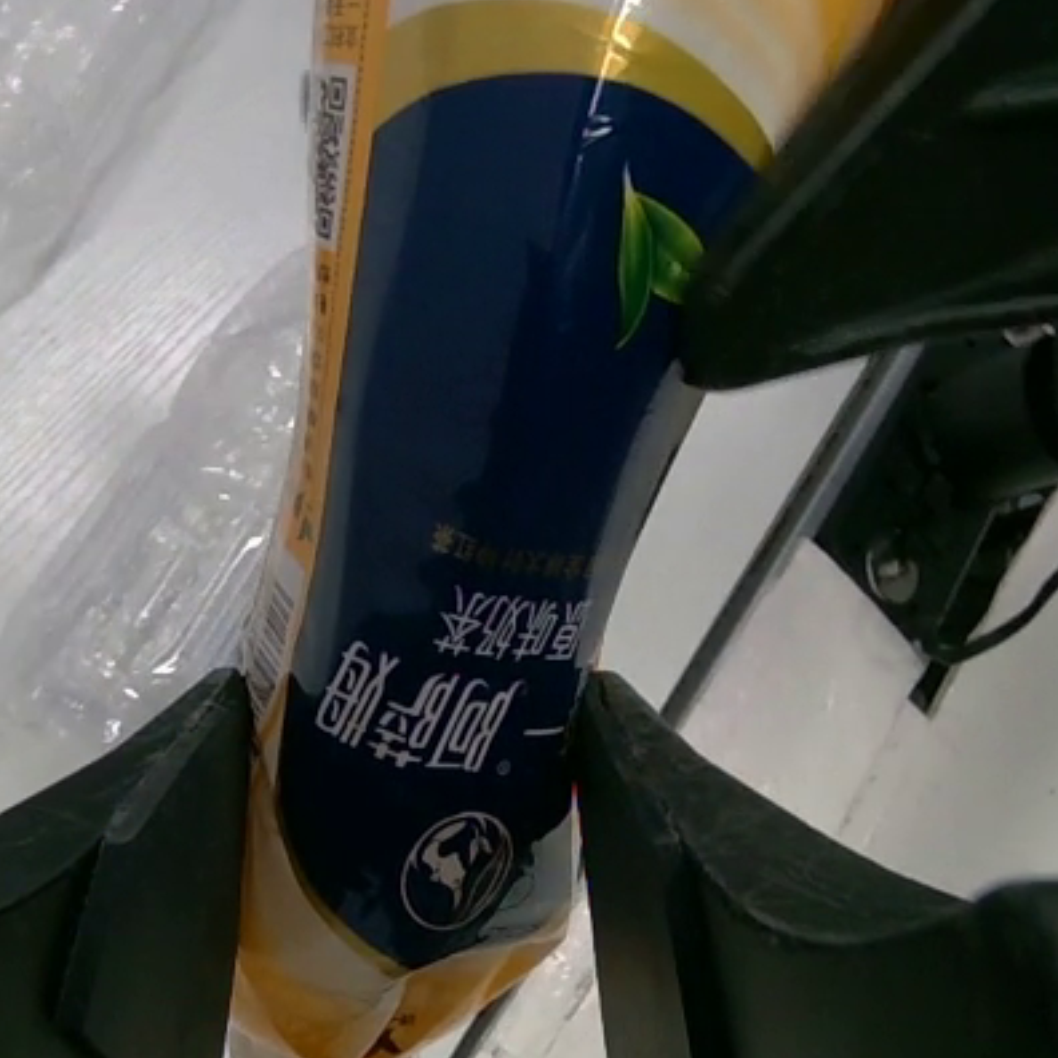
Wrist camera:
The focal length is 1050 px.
I'm wondering whether the blue label is less wide than 60 mm.
A. No
B. Yes
Answer: B
Need to know how long the blue label is before moving on.
A. 204 mm
B. 98 mm
Answer: B
The blue label is how far from the camera?
A. 102 mm
B. 69 mm
C. 222 mm
D. 150 mm
Answer: A
